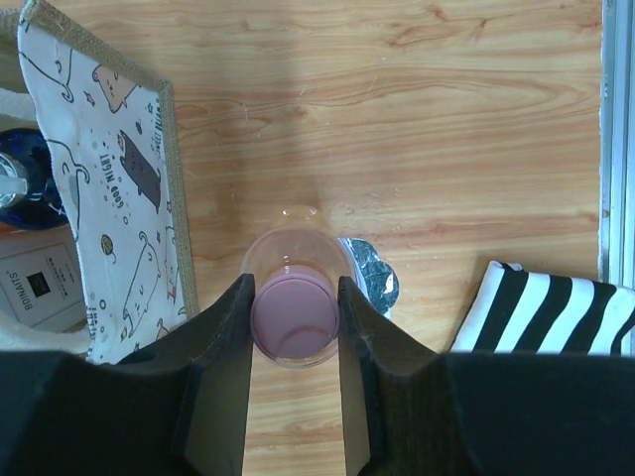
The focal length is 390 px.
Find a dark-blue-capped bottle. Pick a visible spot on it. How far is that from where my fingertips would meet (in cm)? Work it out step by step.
Where the fingertips would meet: at (297, 286), depth ≈ 14.9 cm
Dark-blue-capped bottle: at (30, 195), depth ≈ 18.7 cm
Forward = object depth - fingertip depth = 18.7 - 14.9 = 3.8 cm
Right of the fingertips ≈ -13.3 cm
Down from the fingertips ≈ -3.9 cm
Distance = sqrt(forward^2 + right^2 + down^2) = sqrt(3.8^2 + (-13.3)^2 + (-3.9)^2) = 14.4 cm
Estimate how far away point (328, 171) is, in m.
0.337
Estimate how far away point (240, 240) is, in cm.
34.5
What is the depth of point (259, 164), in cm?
33.6
